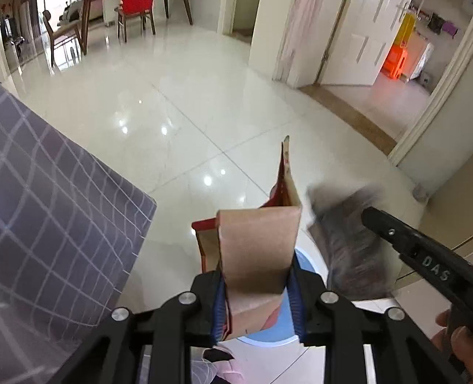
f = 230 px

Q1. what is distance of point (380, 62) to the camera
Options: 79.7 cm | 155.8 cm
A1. 155.8 cm

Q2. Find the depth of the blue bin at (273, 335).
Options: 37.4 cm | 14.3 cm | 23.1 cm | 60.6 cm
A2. 37.4 cm

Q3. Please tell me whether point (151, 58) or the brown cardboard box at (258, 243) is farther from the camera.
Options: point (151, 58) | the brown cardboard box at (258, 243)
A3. point (151, 58)

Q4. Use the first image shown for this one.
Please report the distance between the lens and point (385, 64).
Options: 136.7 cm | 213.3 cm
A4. 213.3 cm

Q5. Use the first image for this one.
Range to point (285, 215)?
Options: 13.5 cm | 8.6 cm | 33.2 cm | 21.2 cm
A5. 8.6 cm

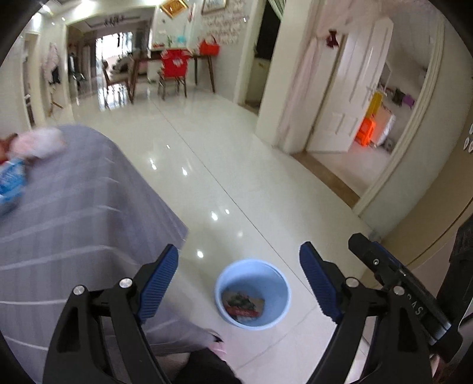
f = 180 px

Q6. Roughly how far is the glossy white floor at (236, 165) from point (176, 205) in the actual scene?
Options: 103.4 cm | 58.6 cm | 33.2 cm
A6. 58.6 cm

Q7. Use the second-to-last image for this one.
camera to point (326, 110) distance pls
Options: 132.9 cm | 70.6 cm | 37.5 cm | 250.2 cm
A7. 132.9 cm

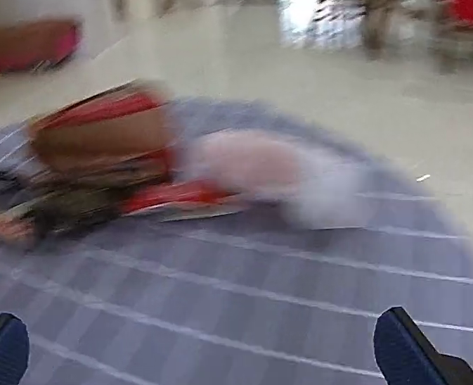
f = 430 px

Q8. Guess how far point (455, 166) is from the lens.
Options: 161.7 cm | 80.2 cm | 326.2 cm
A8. 161.7 cm

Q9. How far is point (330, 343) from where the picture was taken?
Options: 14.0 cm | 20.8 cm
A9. 20.8 cm

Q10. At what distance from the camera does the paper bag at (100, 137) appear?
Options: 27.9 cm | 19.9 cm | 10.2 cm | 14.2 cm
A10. 27.9 cm

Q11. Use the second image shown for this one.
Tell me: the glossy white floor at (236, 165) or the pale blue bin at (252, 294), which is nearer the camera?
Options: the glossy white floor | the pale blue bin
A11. the pale blue bin

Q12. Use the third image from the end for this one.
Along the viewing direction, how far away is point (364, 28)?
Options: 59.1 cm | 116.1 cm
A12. 116.1 cm

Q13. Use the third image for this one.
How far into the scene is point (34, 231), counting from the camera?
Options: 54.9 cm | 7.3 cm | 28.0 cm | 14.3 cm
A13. 28.0 cm

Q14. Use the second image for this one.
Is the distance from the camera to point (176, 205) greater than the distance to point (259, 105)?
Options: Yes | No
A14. No

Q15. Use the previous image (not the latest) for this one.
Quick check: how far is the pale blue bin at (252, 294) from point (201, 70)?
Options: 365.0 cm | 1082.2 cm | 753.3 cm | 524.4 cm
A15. 365.0 cm

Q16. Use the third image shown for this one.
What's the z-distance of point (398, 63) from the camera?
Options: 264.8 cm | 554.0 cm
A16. 264.8 cm

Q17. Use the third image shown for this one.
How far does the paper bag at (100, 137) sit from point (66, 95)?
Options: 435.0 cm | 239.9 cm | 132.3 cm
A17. 239.9 cm

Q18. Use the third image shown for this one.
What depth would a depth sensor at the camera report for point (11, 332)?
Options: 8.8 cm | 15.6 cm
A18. 8.8 cm

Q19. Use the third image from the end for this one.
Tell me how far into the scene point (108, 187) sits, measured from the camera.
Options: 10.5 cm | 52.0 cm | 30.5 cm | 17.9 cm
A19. 30.5 cm

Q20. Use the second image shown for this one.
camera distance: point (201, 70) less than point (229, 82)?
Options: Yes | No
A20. No

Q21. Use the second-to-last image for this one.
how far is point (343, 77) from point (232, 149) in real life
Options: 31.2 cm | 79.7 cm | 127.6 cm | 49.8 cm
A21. 127.6 cm

